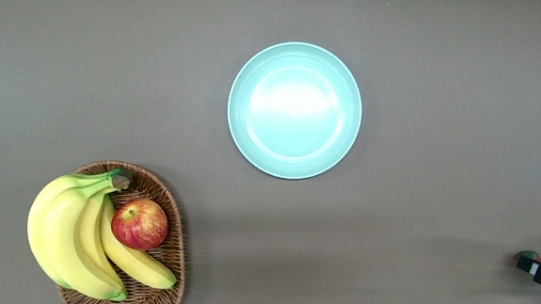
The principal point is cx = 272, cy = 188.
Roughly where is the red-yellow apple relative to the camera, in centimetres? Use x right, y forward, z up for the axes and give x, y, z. (-18.3, 50.8, -4.7)
